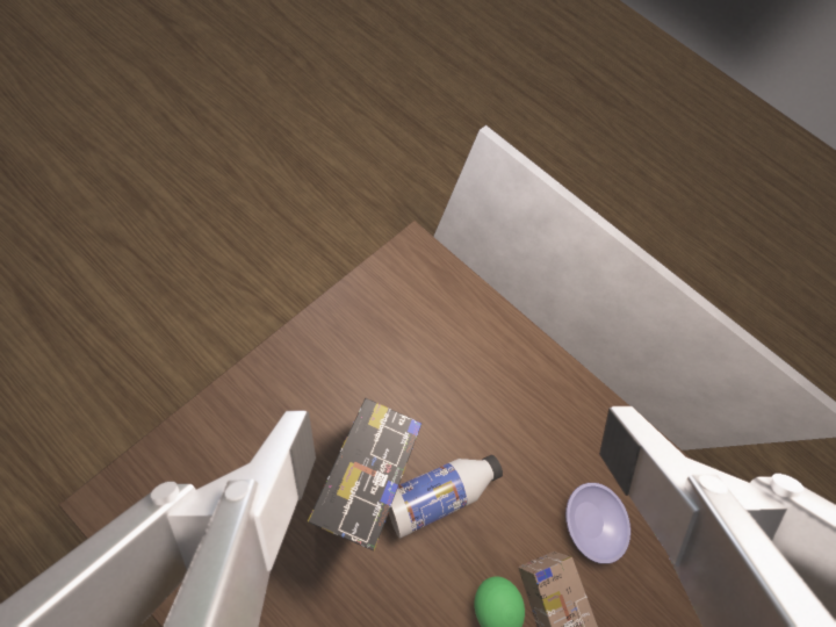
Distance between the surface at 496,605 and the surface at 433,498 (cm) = 12.6
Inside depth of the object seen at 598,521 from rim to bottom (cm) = 2.1
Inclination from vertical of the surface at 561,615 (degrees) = 90
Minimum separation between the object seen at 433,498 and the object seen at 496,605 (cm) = 8.1
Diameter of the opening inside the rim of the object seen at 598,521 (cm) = 8.6
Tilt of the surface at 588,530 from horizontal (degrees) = 1
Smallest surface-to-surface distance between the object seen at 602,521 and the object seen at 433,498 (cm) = 10.0
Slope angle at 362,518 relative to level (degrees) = 0
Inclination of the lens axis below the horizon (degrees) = 63
